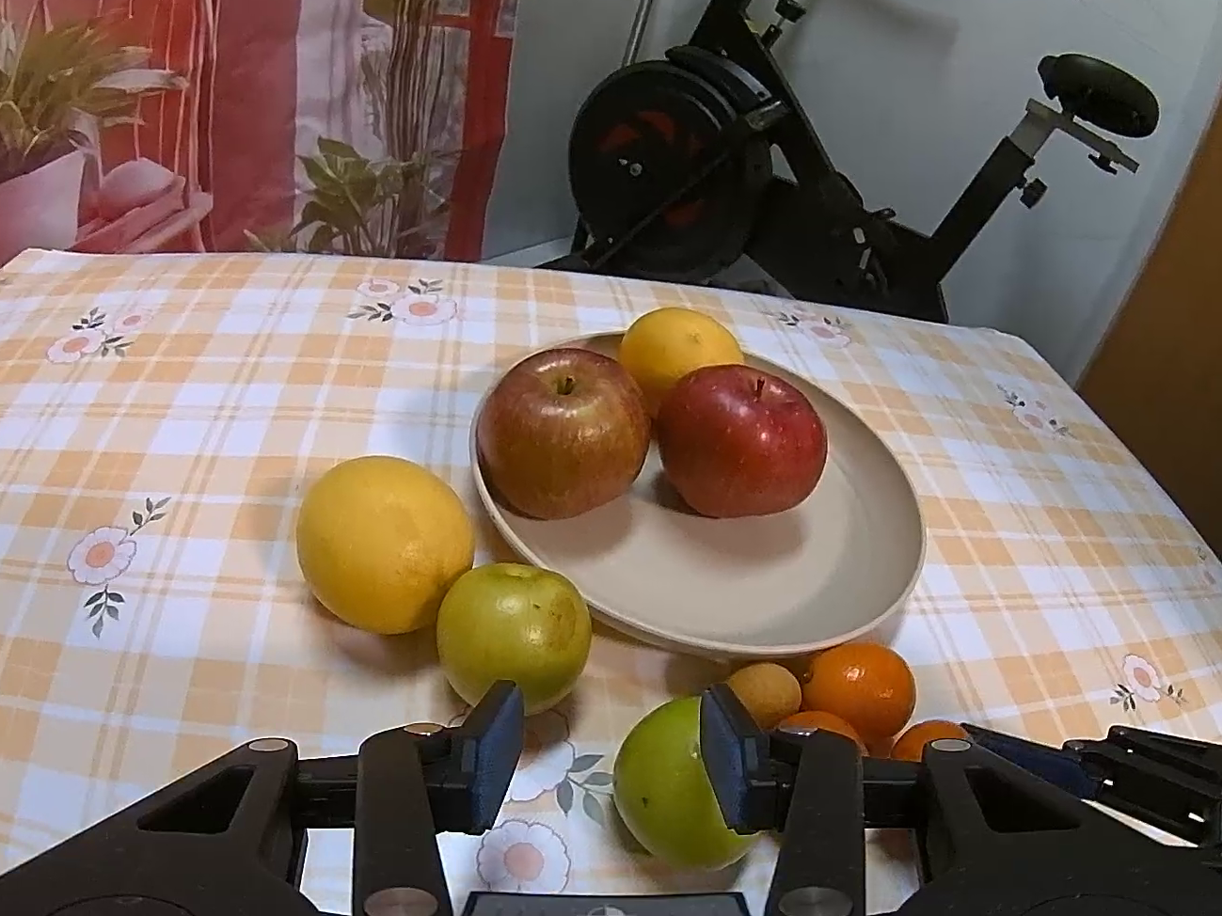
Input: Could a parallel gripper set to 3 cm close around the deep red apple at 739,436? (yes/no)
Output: no
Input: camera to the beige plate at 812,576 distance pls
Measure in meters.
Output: about 0.285 m
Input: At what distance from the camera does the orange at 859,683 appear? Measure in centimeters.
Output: about 21.8 cm
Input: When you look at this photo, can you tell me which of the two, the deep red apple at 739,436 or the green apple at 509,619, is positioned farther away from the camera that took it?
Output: the deep red apple
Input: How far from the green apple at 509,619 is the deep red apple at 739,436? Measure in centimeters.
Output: about 11.6 cm
